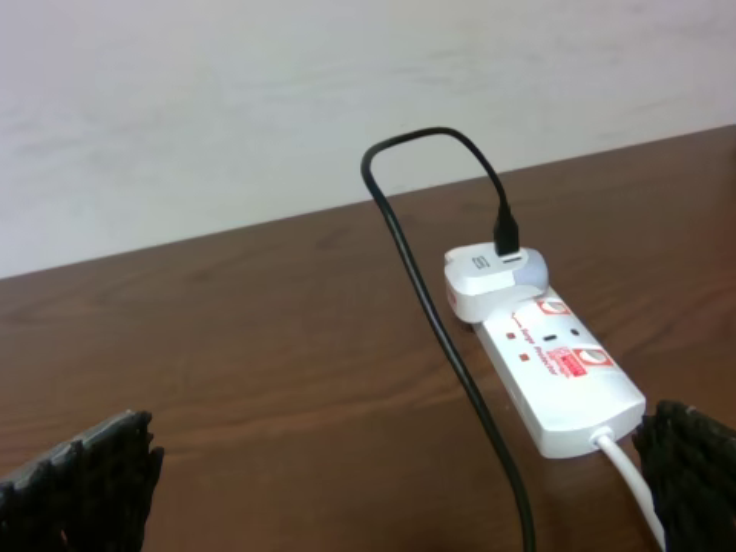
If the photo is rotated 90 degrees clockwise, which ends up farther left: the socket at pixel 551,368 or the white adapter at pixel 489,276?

The socket.

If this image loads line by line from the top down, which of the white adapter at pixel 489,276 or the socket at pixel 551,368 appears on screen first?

The white adapter.

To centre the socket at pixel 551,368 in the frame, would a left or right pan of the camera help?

Right.

